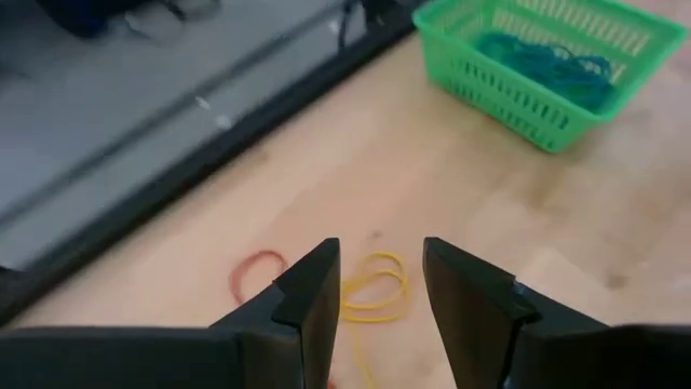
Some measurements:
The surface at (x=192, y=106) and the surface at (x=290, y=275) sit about 1.65 m from each other.
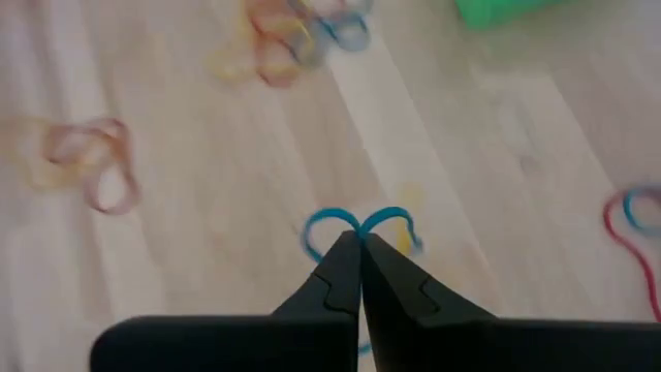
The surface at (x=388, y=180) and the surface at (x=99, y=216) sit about 0.24 m from each other.
